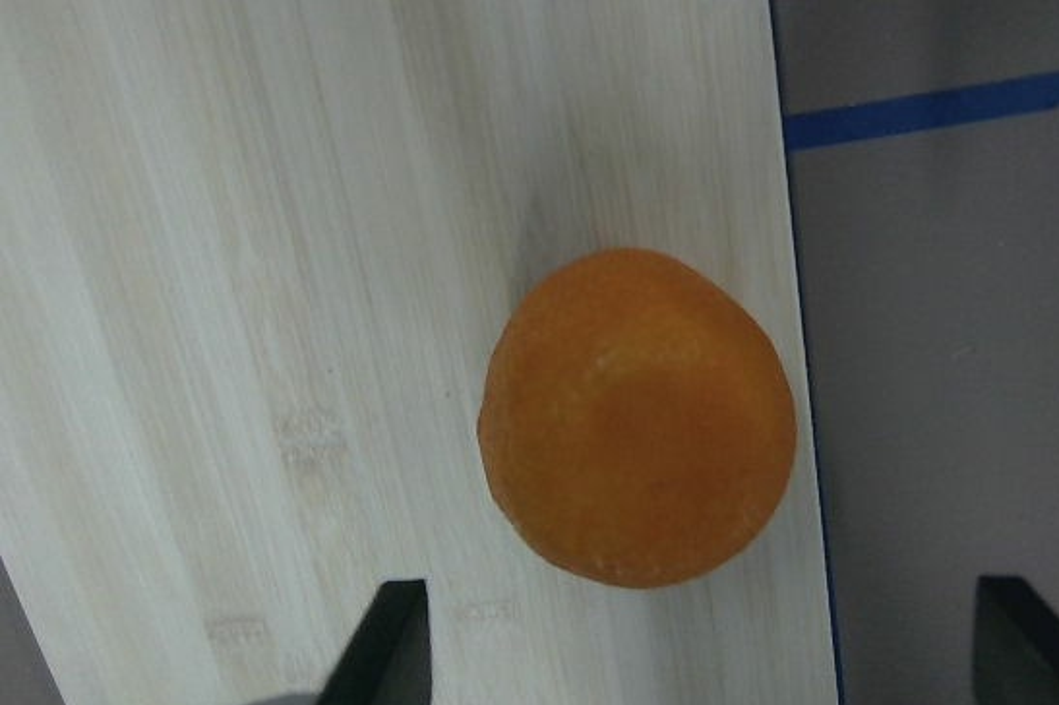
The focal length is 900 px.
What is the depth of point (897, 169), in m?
0.244
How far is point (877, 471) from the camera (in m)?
0.273
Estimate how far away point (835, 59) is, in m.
0.235
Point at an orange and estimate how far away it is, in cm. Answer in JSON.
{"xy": [639, 417], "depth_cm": 18.3}
